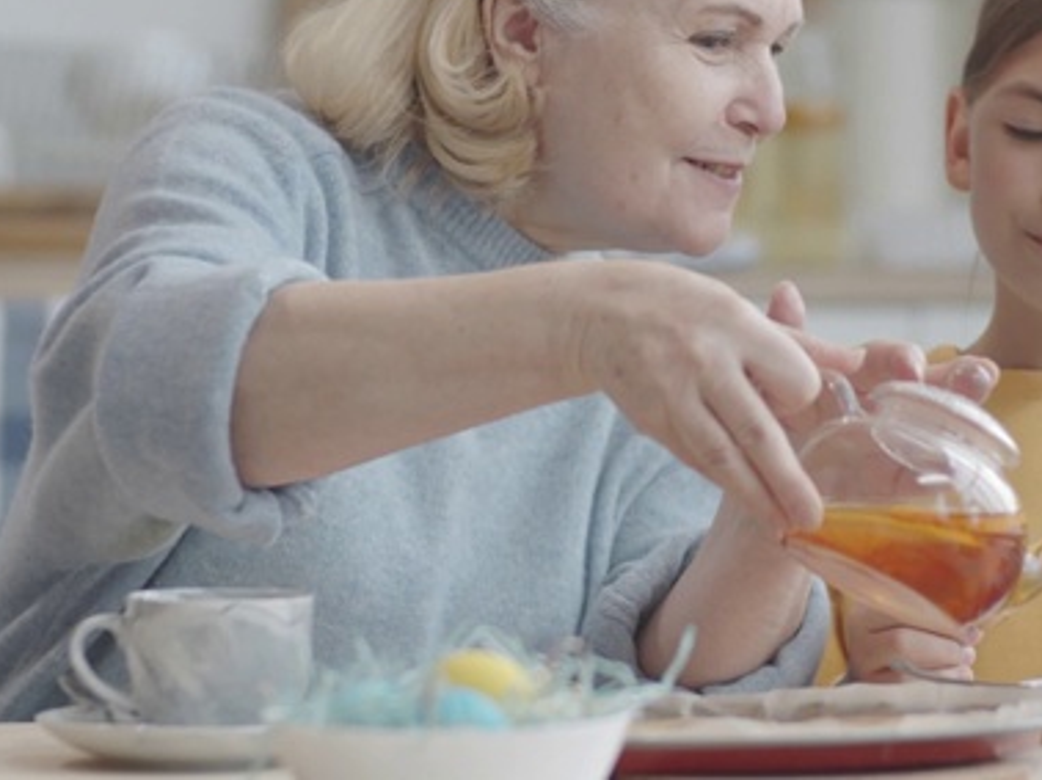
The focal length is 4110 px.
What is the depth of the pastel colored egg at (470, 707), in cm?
153.8
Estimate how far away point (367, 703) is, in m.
1.54
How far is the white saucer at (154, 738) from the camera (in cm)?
172.1
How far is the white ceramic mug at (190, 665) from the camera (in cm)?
173.3
